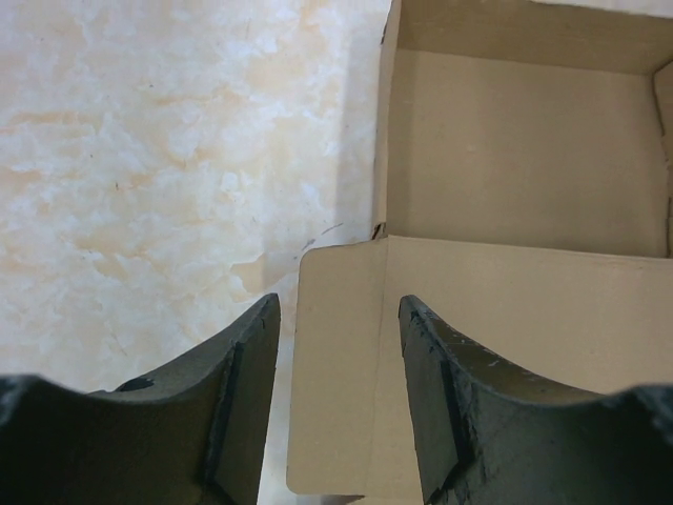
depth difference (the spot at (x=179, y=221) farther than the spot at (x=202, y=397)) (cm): 25.5
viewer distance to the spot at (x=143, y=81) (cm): 34.5
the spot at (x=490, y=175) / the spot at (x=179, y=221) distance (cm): 25.8
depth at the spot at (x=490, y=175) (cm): 34.4
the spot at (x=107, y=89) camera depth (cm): 34.2
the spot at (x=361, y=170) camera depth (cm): 34.0
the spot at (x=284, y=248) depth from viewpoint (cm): 32.4
